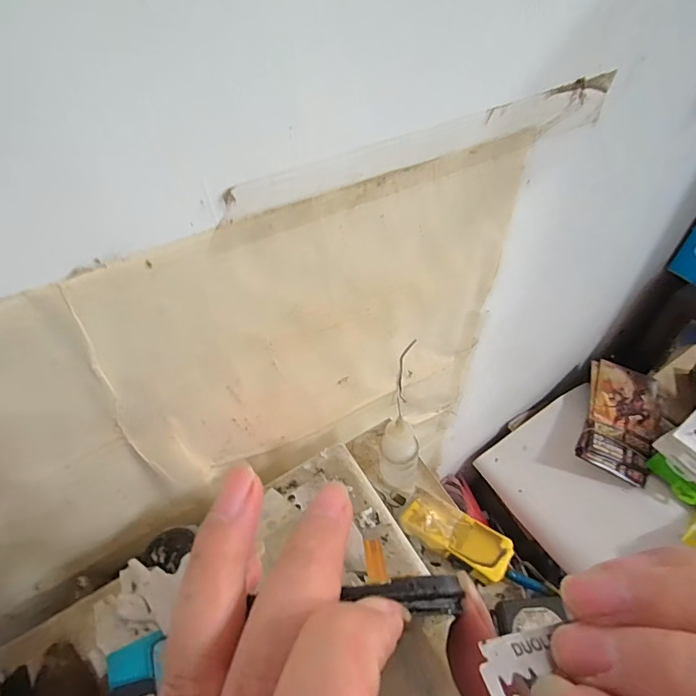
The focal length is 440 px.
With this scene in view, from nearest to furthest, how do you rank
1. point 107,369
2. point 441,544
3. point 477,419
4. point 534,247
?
point 107,369
point 441,544
point 534,247
point 477,419

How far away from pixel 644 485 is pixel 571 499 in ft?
0.401

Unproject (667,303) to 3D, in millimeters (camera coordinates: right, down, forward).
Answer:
(567, -79, 783)

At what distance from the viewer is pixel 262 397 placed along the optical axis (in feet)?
1.437

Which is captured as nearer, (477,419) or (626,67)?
(626,67)

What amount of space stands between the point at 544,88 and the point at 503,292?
472 millimetres

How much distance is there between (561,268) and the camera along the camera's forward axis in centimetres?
76.4

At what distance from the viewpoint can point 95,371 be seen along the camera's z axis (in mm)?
317

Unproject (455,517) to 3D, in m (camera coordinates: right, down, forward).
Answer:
(0.094, 0.148, 0.384)

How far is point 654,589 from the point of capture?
0.108m

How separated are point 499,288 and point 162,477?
63.3 cm

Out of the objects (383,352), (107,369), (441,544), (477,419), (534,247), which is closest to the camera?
(107,369)

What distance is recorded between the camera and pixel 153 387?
1.176ft

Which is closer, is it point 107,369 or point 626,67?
point 107,369

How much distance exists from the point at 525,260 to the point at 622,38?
40.0 centimetres

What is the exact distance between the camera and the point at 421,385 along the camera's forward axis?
0.584m

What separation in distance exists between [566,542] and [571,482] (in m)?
0.113

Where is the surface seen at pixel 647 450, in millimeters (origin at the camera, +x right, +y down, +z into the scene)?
(536, 183, 789)

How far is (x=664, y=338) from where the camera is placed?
817 millimetres

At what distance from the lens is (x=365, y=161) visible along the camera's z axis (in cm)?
32.4

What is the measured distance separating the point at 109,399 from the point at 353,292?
21.9 centimetres

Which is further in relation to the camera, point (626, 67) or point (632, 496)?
point (632, 496)

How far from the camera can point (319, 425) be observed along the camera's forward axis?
0.522 metres
